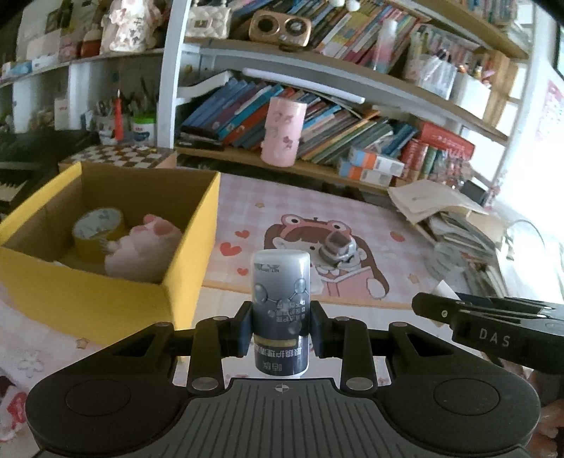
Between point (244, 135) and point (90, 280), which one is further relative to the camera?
point (244, 135)

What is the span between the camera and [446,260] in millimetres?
429

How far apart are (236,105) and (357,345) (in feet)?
2.19

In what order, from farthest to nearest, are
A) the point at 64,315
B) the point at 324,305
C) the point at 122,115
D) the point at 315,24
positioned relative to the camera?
the point at 122,115 > the point at 315,24 > the point at 324,305 > the point at 64,315

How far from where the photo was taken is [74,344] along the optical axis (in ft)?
0.66

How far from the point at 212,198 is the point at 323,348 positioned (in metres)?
0.25

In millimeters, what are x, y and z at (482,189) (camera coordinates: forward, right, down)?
(582, 563, -150)

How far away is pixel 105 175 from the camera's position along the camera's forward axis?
1.032 feet

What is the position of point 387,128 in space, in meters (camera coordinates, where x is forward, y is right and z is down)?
(0.624, 0.278, -0.307)

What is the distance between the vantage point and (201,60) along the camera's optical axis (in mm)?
670

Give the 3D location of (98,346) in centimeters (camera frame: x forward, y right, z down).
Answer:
(21.2, -19.6, 11.1)

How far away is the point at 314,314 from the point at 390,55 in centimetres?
65.5

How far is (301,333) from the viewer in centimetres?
12.9

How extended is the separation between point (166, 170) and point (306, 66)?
1.597 ft

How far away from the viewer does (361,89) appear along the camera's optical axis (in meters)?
0.64

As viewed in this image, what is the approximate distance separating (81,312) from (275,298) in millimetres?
189

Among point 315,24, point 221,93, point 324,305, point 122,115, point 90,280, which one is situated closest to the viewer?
point 90,280

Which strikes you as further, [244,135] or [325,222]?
[244,135]

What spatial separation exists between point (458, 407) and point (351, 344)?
43 mm

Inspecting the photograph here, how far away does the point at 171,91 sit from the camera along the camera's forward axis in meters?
0.50

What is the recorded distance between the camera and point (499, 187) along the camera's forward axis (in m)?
0.58

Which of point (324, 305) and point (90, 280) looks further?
point (324, 305)

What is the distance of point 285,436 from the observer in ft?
0.14
